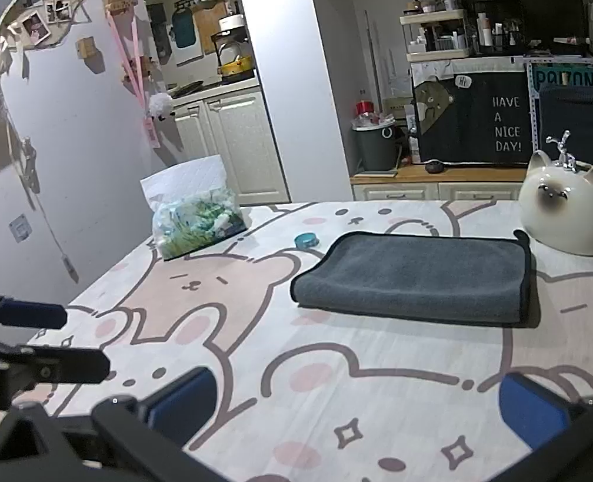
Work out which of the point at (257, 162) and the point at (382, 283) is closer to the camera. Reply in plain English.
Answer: Depth-wise, of the point at (257, 162) and the point at (382, 283), the nearer is the point at (382, 283).
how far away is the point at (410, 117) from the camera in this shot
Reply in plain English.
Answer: The estimated depth of the point at (410, 117) from the camera is 7.9 ft.
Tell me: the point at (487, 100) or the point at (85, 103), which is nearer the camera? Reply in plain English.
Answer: Depth-wise, of the point at (487, 100) and the point at (85, 103), the nearer is the point at (85, 103).
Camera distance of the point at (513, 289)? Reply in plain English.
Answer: Along the camera's viewing axis, the point at (513, 289) is 1.5 ft out.
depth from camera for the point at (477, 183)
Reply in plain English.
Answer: Looking through the camera, the point at (477, 183) is about 7.0 ft away.
